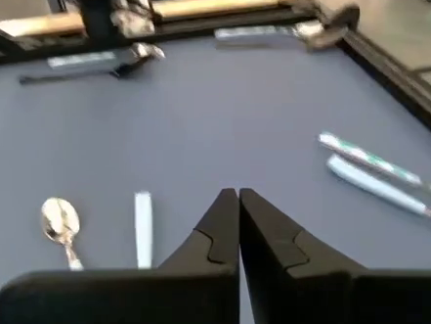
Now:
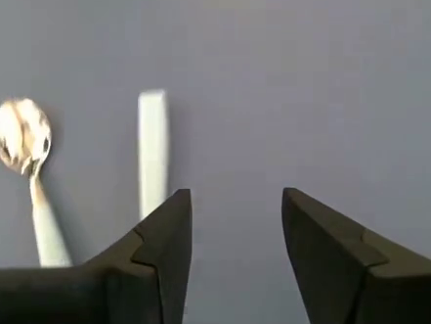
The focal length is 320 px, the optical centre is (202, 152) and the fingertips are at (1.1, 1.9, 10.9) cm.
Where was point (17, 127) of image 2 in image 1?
[59, 213]
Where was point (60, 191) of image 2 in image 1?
[85, 252]
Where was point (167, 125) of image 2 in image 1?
[152, 209]
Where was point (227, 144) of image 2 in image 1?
[186, 221]
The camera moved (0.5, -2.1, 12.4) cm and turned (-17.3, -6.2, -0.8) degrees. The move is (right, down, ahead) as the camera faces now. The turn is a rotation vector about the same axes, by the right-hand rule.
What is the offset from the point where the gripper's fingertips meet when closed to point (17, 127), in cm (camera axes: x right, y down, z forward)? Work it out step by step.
Same point in image 1: (59, 213)
Lens distortion: small
Corrected for the turn = (59, 213) rotated by (17.3, 6.2, 0.8) degrees = (100, 113)
Shift in x = 100 − 17 = 83 px
Pixels from centre = 100 − 202 = -102 px
Depth = (focal length × move right − pixels from centre × move ahead) / shift = (320 × 0.5 − (-102) × 12.4) / 83 = (160 − (-1264.8)) / 83 = 1424.8 / 83 = 17.2 cm
Right of the camera = (x − centre x) × depth / focal length = (17 − 202) × 17.2 / 320 = -9.9 cm
Down from the camera = (y − centre y) × depth / focal length = (127 − 152) × 17.2 / 320 = -1.3 cm
Offset = (right, down, depth) − fingertips = (-9.9, -1.3, 17.2) − (1.1, 1.9, 10.9) = (-11.0, -3.2, 6.3) cm
Would the fingertips close on that exact spot? no
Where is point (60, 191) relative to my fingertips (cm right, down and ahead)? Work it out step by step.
Same point in image 1: (85, 252)
Lens distortion: small
Corrected for the turn = (85, 252) rotated by (17.3, 6.2, 0.8) degrees = (127, 149)
Shift in x = 127 − 60 = 67 px
Pixels from centre = 127 − 202 = -75 px
Depth = (focal length × move right − pixels from centre × move ahead) / shift = (320 × 0.5 − (-75) × 12.4) / 67 = (160 − (-930)) / 67 = 1090 / 67 = 16.3 cm
Right of the camera = (x − centre x) × depth / focal length = (60 − 202) × 16.3 / 320 = -7.2 cm
Down from the camera = (y − centre y) × depth / focal length = (191 − 152) × 16.3 / 320 = 2.0 cm
Offset = (right, down, depth) − fingertips = (-7.2, 2.0, 16.3) − (1.1, 1.9, 10.9) = (-8.3, 0.1, 5.4) cm
Would the fingertips close on that exact spot? no
